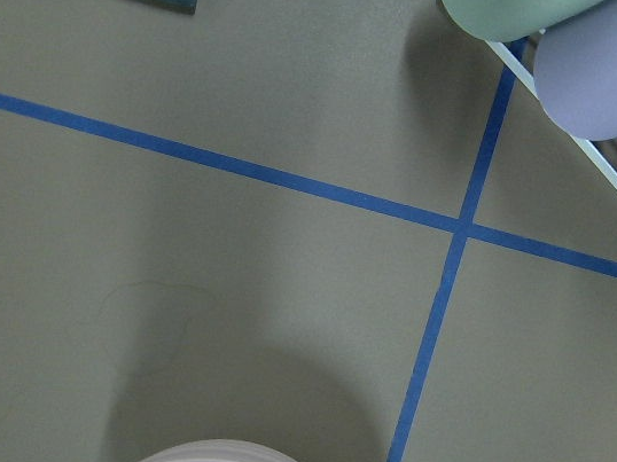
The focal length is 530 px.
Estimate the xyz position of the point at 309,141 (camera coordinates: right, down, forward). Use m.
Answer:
(0.000, -0.061, 0.362)

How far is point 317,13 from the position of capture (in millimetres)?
358

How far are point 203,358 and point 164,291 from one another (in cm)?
5.4

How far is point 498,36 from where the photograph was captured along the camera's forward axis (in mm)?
291

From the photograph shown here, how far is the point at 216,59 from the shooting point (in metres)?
0.361

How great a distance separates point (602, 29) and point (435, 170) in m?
0.137

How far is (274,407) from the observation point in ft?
1.219

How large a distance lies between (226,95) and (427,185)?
14.9 centimetres

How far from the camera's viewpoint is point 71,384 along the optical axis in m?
0.376

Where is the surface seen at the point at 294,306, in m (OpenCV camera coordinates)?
(-0.010, 0.053, 0.368)

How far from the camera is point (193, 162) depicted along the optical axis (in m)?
0.365

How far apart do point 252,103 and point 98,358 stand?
0.208 meters

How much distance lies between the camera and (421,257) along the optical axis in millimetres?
364

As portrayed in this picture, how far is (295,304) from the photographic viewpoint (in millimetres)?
368

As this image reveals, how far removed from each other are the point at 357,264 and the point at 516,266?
110 millimetres

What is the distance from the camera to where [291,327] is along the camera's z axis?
1.209ft

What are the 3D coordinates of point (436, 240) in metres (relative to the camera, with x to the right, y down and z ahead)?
(0.088, 0.006, 0.363)

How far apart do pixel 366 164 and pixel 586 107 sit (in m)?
0.139
